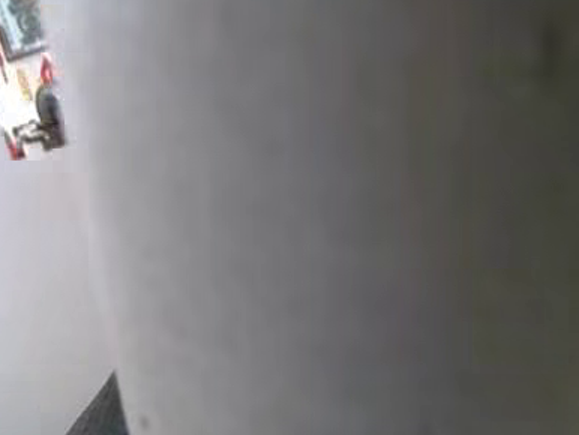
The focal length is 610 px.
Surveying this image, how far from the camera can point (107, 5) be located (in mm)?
45

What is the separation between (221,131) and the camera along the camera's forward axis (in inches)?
1.77

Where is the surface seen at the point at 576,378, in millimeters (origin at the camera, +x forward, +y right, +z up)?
(50, 23, -13)

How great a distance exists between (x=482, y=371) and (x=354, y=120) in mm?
23

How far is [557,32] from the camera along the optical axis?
0.04 meters

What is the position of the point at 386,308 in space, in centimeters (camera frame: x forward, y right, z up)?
(4.7, 0.7, -0.7)

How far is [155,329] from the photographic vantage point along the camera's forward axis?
0.05 m

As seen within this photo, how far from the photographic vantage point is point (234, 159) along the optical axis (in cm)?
4.5

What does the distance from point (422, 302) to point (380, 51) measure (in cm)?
1.9

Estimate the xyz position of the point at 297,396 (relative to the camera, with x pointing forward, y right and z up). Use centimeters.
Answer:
(5.1, 0.1, -1.5)

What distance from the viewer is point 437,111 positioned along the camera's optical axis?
42mm

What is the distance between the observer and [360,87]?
1.67 inches

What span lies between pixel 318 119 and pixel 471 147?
11 mm

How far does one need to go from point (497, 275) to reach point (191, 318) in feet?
0.08

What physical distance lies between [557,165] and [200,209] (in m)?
0.03

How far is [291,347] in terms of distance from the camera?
50 mm

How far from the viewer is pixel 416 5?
0.133 ft
